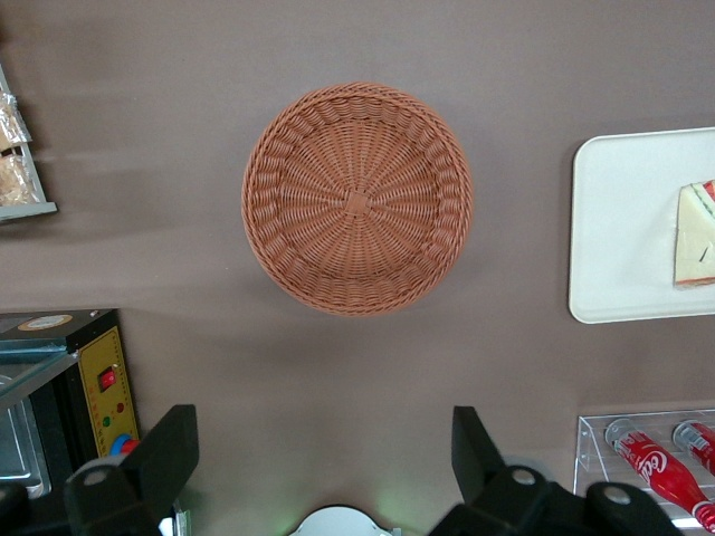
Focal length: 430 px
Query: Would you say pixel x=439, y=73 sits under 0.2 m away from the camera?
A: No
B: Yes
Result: A
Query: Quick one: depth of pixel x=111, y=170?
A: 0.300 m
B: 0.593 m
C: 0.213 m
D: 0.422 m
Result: B
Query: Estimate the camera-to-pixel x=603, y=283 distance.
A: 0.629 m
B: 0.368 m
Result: A
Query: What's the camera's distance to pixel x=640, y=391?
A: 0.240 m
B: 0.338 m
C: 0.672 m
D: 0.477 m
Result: C
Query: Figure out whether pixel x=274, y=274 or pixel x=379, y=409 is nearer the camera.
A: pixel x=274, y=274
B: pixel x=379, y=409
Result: A
